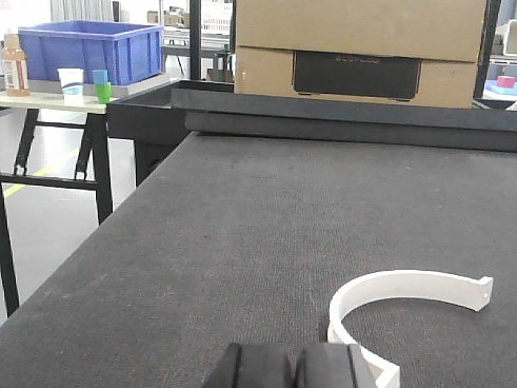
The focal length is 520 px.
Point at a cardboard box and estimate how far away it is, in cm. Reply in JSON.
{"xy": [282, 73], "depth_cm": 97.5}
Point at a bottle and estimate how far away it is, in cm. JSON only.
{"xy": [14, 58], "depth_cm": 140.8}
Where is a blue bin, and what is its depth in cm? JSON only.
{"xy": [121, 47], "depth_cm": 151.9}
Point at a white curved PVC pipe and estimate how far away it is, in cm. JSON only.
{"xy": [430, 285], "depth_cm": 45.3}
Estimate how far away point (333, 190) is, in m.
0.722
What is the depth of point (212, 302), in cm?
42.8
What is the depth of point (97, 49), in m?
1.486
